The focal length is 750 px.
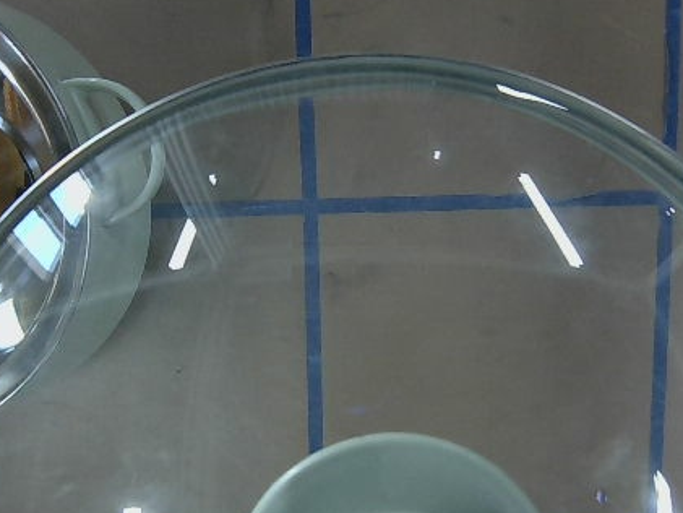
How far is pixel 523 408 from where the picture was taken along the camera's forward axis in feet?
1.61

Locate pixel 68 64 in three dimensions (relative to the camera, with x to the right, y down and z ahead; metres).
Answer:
(-0.146, -0.103, 0.409)

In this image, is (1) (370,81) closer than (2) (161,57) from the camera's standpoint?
Yes

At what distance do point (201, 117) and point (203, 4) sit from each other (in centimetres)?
32.0

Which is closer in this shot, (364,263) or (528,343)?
(364,263)

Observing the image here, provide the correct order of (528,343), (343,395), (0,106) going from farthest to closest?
1. (343,395)
2. (528,343)
3. (0,106)

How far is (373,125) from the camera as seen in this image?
42.7 cm

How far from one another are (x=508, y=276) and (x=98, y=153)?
302 mm

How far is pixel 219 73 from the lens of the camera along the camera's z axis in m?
0.49

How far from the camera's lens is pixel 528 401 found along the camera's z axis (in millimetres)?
488

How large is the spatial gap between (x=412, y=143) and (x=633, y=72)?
169 millimetres

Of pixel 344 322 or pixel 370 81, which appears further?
pixel 344 322

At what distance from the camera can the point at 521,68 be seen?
1.610ft

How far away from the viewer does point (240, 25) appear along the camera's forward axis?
48.6 cm

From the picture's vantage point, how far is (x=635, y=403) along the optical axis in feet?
1.46

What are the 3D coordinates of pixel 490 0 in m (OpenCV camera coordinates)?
(0.095, -0.163, 0.486)

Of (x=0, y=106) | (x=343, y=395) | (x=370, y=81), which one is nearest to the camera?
(x=370, y=81)

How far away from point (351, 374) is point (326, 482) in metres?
0.35

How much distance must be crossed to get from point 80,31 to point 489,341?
32.8cm

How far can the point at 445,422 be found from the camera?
50.4 cm

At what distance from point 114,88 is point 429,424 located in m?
0.30

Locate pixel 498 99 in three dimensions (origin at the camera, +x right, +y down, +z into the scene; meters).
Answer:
(0.038, -0.038, 0.185)

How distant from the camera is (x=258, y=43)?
1.600 feet
